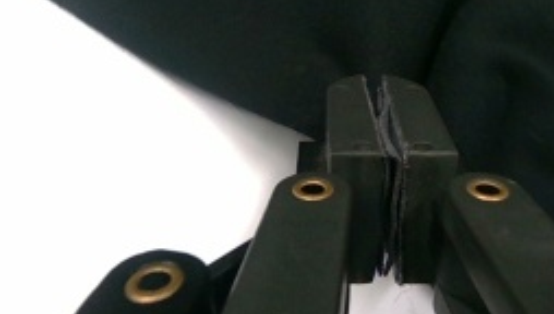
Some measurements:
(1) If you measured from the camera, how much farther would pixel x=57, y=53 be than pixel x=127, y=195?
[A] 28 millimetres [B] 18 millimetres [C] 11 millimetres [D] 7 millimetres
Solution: [A]
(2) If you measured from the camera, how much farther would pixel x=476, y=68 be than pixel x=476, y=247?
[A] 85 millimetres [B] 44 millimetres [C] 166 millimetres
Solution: [A]
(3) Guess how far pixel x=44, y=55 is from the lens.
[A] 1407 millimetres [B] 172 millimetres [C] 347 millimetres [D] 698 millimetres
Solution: [B]
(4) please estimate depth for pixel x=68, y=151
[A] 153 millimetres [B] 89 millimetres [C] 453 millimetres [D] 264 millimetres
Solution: [A]
